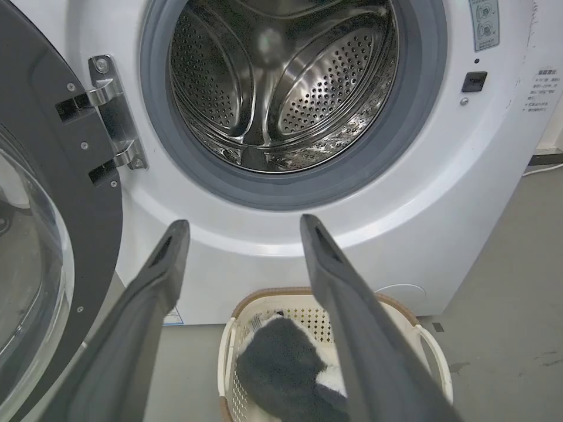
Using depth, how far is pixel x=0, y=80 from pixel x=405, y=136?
Roughly 420 mm.
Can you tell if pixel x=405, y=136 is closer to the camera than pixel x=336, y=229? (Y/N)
Y
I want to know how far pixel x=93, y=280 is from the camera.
That's 320 mm.
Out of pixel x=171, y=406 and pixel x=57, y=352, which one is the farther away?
Pixel x=171, y=406 is further away.
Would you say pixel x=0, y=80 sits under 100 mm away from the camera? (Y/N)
N
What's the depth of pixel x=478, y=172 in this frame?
395 mm, roughly.
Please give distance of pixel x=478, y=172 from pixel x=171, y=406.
Around 623 mm, point to point.
